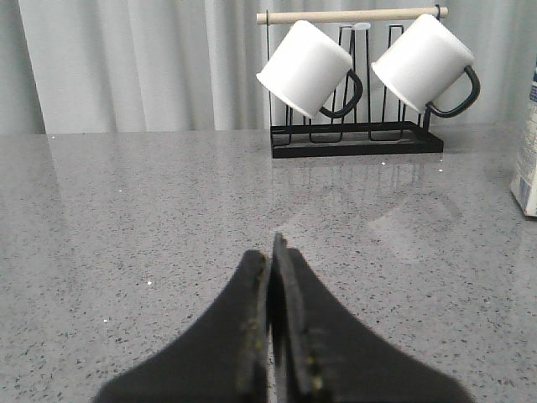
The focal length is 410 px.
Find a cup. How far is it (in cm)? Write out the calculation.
Pixel: (425, 60)
Opposite edges: (398, 38), (467, 107)
Span in pixels = √((467 - 398)² + (107 - 38)²) = 98 px
True span ≈ 11.6 cm
Depth = focal length × true span / span in pixels = 410 × 11.6 / 98 = 48.5 cm
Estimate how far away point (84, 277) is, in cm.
29.8
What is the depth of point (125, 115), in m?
0.71
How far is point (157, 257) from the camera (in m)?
0.32
